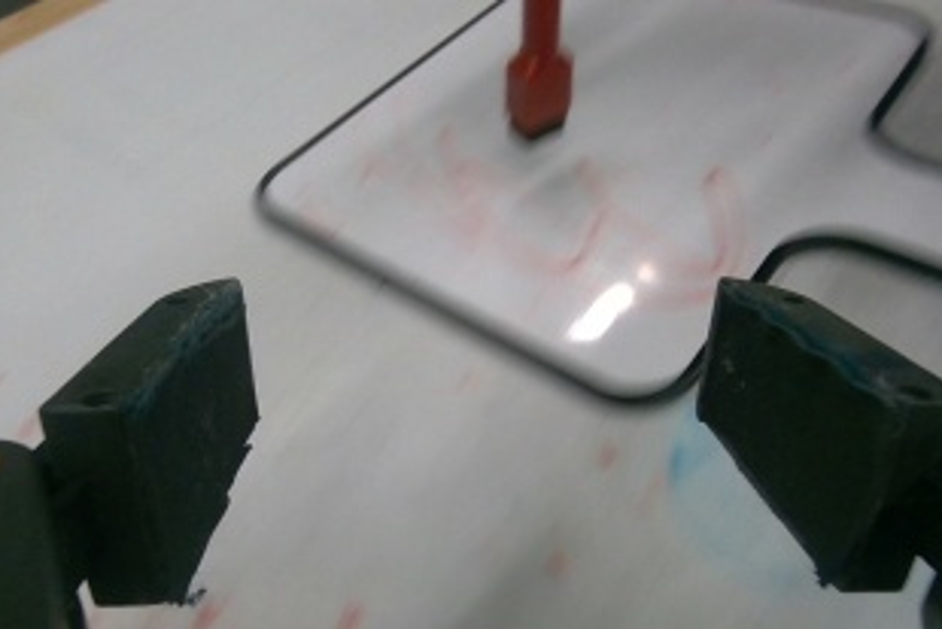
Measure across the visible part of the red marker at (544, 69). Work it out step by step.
True size ≈ 1.7 cm
Edge pixels: (508, 69), (569, 69)
Size in pixels = 569 − 508 = 61 px
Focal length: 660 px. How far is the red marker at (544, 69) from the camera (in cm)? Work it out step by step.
Distance from the camera = focal length × true size / size in pixels = 660 × 1.7 / 61 = 18.4 cm
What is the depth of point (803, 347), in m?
0.08
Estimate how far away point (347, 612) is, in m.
0.14
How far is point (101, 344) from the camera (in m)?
0.20
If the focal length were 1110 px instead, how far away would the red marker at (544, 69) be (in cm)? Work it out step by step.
Distance from the camera = focal length × true size / size in pixels = 1110 × 1.7 / 61 = 30.9 cm
